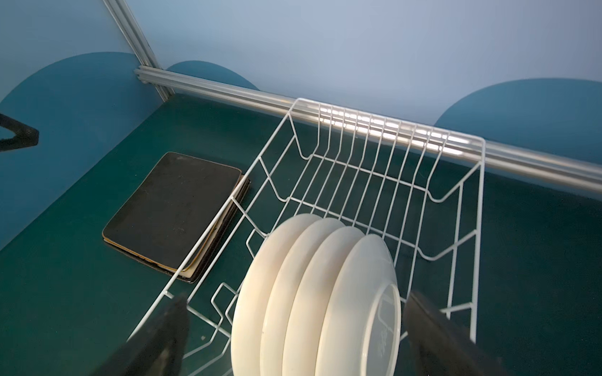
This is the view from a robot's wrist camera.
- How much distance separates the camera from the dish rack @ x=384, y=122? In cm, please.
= 44.7
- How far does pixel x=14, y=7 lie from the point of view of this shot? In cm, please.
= 43.1
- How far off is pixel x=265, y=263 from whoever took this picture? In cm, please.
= 23.7
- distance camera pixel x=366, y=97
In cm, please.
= 48.7
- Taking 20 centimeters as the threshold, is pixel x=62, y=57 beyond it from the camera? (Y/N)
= Y
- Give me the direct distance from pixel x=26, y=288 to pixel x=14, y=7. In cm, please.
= 51.5
